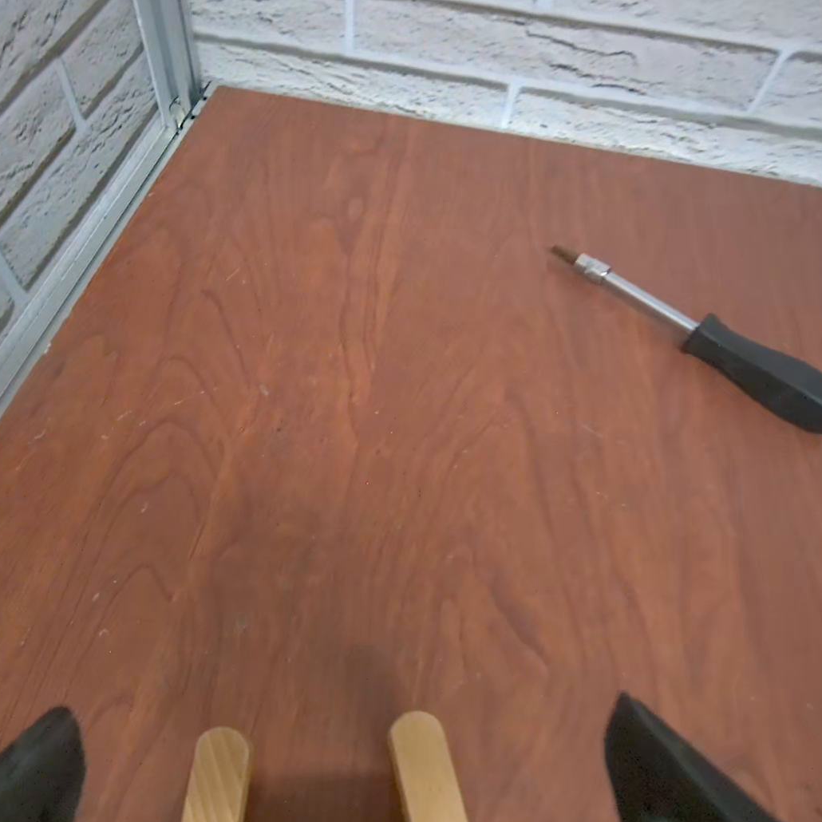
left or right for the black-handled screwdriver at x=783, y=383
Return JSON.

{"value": "right"}

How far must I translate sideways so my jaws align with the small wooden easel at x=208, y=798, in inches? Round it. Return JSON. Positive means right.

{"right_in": -2}

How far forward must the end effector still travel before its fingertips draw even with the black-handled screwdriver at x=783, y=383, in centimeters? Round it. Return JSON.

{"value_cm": 20}

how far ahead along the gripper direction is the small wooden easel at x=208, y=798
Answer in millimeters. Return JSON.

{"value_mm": 40}

